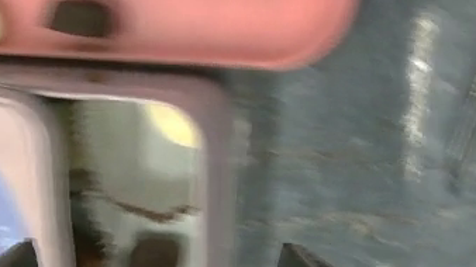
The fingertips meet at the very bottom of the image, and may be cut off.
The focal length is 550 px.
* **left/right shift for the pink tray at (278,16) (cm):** 5.4 right
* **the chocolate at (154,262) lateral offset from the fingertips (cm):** 0.4 left
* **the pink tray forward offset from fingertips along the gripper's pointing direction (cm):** 13.6
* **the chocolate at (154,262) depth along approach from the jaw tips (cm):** 8.0
